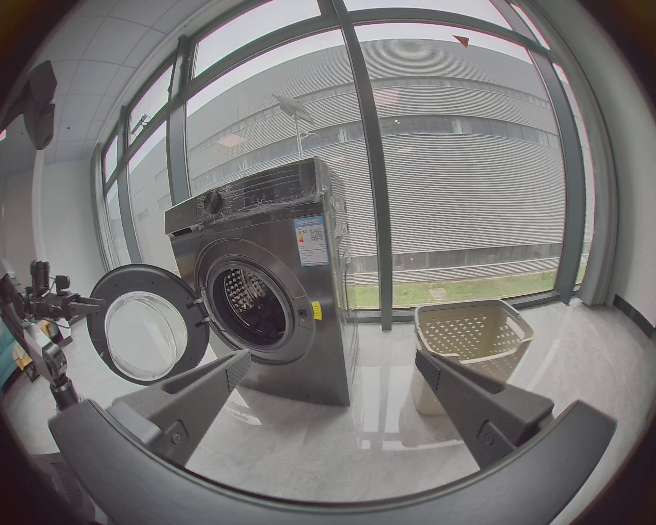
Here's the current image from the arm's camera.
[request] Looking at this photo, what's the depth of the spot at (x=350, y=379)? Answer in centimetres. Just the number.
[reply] 57
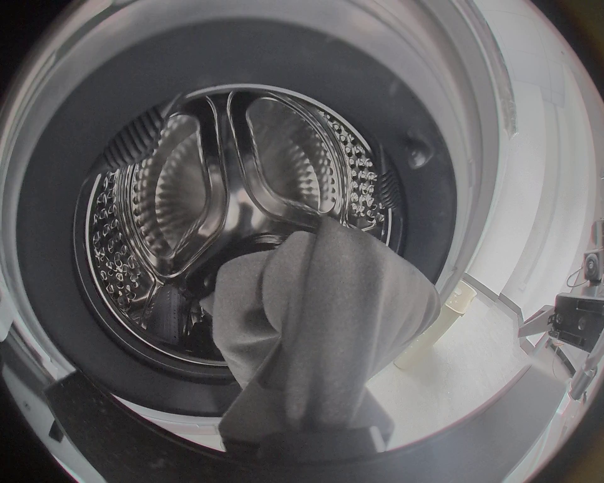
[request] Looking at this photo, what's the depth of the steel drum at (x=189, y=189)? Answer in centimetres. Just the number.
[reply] 26
